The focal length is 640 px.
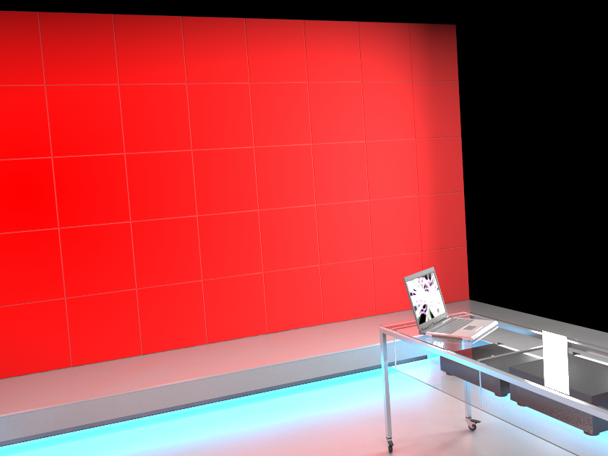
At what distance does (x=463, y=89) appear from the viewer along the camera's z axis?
5743 mm

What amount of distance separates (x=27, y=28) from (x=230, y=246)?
2114mm

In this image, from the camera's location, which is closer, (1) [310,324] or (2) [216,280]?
(2) [216,280]

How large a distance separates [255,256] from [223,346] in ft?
2.45

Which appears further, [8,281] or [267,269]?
[267,269]

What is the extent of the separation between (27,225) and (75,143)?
0.66 m

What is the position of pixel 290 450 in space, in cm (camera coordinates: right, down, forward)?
(-8, 123, 355)

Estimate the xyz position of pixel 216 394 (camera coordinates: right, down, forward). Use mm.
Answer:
(-570, 1083, 4180)

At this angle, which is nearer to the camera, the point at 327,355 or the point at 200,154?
the point at 327,355

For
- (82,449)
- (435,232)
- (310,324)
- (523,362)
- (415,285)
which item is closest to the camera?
(523,362)

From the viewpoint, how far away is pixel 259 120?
5.05m

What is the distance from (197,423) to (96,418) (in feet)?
2.00

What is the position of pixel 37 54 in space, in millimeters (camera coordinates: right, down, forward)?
(-1835, -1197, 4369)

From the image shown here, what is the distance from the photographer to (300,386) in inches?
181

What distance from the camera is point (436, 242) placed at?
578 centimetres

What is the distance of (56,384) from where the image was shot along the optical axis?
13.7 ft

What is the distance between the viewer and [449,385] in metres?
3.03

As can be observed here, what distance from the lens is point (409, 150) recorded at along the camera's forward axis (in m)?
5.62

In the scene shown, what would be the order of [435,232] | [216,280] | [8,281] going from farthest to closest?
1. [435,232]
2. [216,280]
3. [8,281]

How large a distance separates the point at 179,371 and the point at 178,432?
1.60 ft

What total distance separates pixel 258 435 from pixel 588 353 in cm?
194

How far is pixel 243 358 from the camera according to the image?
14.8ft

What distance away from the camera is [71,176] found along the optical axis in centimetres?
450
